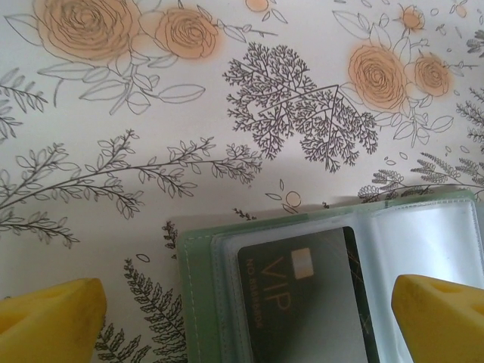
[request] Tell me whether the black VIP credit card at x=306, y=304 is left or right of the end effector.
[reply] right
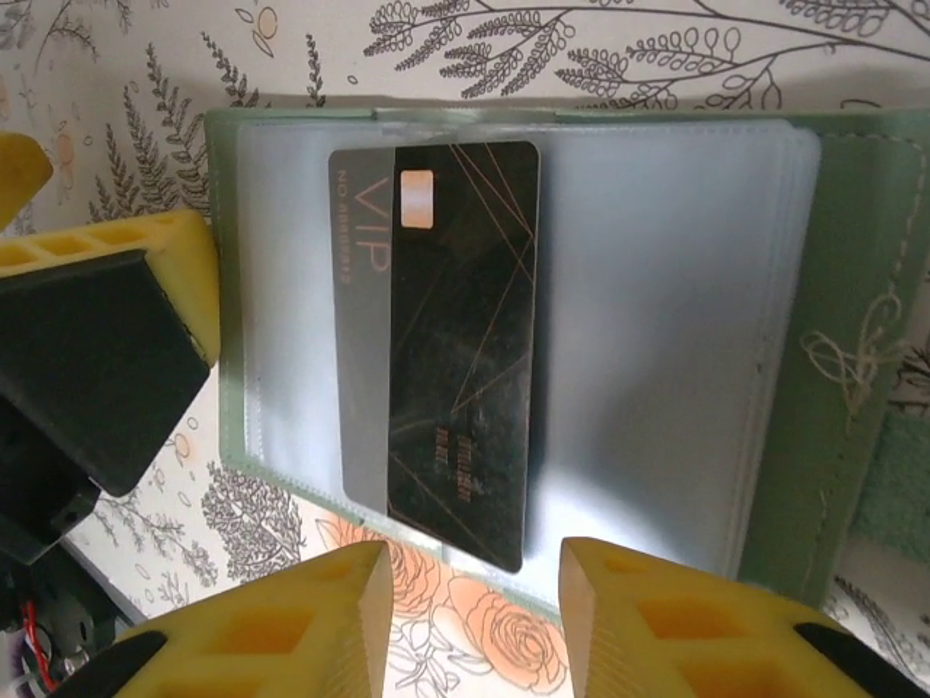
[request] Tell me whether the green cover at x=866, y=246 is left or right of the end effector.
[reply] right
